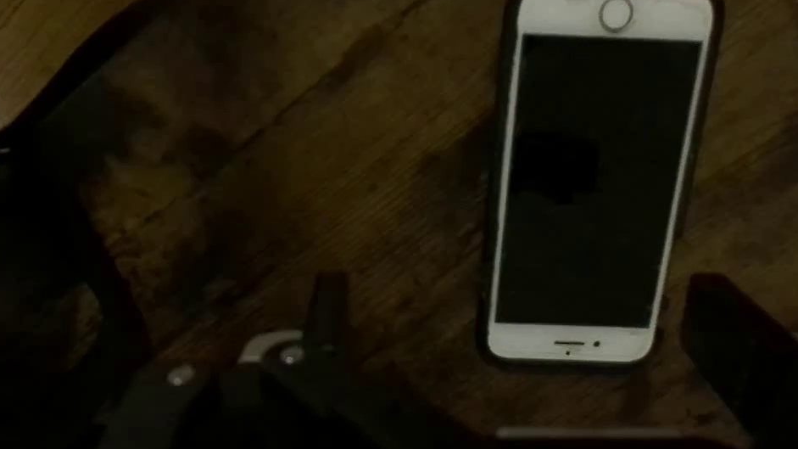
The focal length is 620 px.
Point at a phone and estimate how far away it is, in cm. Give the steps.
Position in the image: (608, 45)
Opposite edges: (494, 163), (687, 181)
Apparent size = √((687 - 494)² + (181 - 163)²) = 194 px
Real size ≈ 6.8 cm
Distance = focal length · real size / apparent size = 620 · 6.8 / 194 = 21.7 cm
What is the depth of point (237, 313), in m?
0.25
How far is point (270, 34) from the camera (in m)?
0.21
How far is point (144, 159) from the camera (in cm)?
22.7
